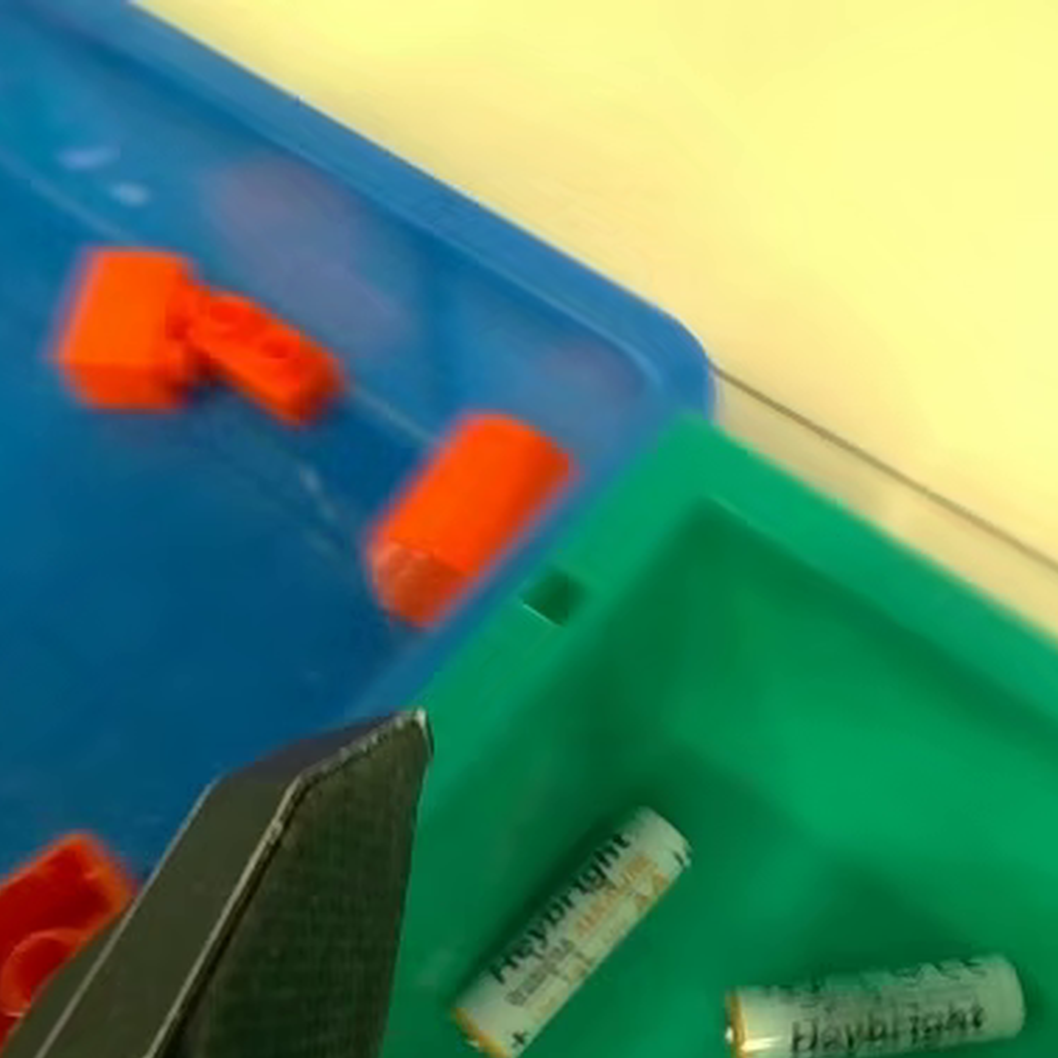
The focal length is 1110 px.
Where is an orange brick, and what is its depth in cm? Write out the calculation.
Position in the image: (127, 356)
Opposite edges: (127, 250), (127, 410)
Apparent size = 410 - 250 = 160 px
True size ≈ 3.7 cm
Distance from the camera = focal length × true size / apparent size = 1110 × 3.7 / 160 = 25.7 cm
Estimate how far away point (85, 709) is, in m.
0.213
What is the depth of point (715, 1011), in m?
0.197
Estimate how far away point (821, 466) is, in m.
0.251
